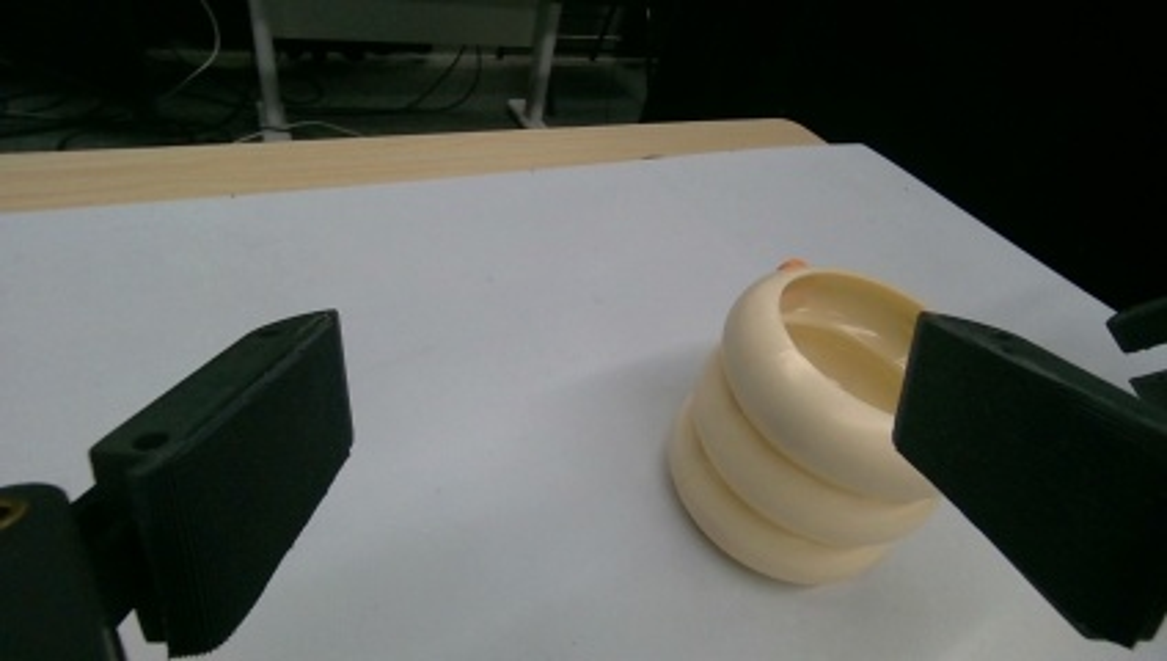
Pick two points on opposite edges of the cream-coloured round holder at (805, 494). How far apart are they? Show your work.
Actual size ≈ 12.4 cm
Edges: (785, 269), (812, 582)
Size in the image = √((812 − 785)² + (582 − 269)²) = 314 px
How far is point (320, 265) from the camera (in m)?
0.327
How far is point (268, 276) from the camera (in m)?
0.313
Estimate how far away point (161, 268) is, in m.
0.301
